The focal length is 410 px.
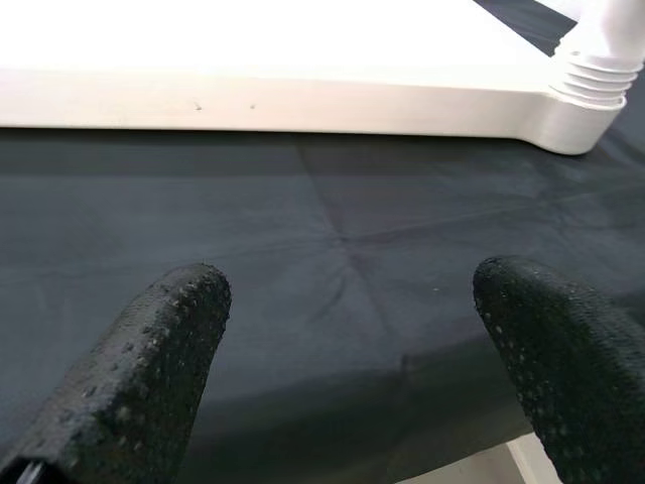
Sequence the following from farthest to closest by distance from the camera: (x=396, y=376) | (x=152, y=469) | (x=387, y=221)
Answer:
1. (x=387, y=221)
2. (x=396, y=376)
3. (x=152, y=469)

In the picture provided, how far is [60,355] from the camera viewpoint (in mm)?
140

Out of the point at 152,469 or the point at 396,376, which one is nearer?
the point at 152,469

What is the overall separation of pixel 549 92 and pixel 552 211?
9.0 centimetres

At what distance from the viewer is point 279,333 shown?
159 millimetres

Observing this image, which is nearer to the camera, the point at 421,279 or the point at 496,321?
the point at 496,321

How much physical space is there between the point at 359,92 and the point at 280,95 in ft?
0.156

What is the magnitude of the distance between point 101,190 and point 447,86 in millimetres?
210

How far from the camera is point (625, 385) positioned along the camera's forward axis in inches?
2.31

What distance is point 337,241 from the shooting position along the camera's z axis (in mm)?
200

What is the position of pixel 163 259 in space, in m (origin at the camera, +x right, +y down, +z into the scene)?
(-0.071, 0.007, 0.178)

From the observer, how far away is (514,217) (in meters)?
0.231

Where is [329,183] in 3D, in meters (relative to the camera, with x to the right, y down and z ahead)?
(0.001, -0.033, 0.231)

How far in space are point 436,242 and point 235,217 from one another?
0.101 metres

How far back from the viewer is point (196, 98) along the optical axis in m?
0.235

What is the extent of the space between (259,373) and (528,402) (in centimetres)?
9.4

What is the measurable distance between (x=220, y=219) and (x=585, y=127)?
0.820 ft

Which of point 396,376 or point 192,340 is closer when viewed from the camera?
point 192,340

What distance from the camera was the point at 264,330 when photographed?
15.9 cm

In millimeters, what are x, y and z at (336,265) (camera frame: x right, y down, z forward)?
(4, 10, 188)

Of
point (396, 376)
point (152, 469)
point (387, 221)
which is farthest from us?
point (387, 221)

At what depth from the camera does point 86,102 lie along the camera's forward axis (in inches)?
8.76

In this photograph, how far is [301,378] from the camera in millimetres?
148
